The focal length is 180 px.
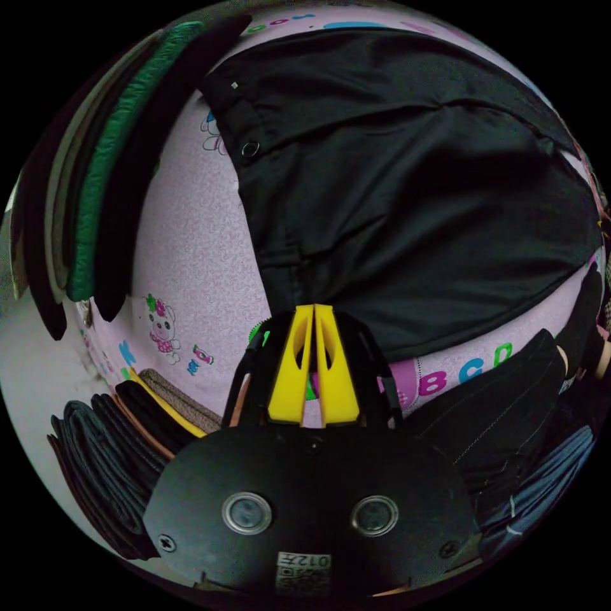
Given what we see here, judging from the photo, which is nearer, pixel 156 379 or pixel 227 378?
pixel 227 378

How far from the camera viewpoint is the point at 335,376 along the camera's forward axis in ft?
0.247

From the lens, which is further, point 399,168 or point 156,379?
point 156,379

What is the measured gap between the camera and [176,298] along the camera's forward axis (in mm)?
191

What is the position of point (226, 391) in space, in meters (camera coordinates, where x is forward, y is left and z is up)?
(0.229, 0.117, -0.119)

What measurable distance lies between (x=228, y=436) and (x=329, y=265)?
144 mm

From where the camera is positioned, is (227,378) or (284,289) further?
(227,378)

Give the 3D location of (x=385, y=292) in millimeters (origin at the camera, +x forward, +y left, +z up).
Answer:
(149, -70, 16)

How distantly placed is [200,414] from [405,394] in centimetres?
30.8

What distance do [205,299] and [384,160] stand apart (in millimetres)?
219

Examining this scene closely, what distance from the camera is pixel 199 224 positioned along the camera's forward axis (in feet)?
0.509

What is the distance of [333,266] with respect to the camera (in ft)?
0.508

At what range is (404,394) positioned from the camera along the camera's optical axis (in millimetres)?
166

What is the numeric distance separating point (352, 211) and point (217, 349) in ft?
0.682

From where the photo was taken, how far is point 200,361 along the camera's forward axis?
21.7 cm

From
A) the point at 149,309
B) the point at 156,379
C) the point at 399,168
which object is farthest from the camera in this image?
the point at 156,379

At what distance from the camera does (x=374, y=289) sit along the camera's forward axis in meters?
0.151

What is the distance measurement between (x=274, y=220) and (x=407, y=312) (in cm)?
14.6

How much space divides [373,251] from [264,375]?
12.3 cm

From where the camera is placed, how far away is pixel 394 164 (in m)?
0.104

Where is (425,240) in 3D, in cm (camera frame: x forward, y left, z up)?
(12.5, -10.1, 5.9)

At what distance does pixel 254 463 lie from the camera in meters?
0.041

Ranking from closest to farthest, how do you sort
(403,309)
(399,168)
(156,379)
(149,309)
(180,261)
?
(399,168) → (403,309) → (180,261) → (149,309) → (156,379)
